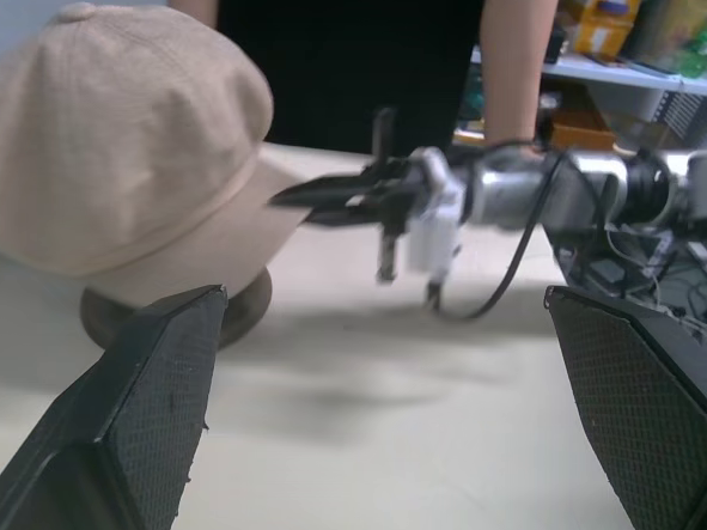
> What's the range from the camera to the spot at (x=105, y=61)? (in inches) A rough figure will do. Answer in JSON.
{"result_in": 9}
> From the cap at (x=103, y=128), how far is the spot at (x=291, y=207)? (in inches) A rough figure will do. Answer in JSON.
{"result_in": 5}
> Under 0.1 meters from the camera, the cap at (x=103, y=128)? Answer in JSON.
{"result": false}
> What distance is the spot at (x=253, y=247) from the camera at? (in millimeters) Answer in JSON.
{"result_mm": 314}
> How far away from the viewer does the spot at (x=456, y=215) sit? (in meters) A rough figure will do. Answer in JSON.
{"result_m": 0.30}
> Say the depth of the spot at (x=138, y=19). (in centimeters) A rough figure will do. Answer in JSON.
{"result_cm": 26}
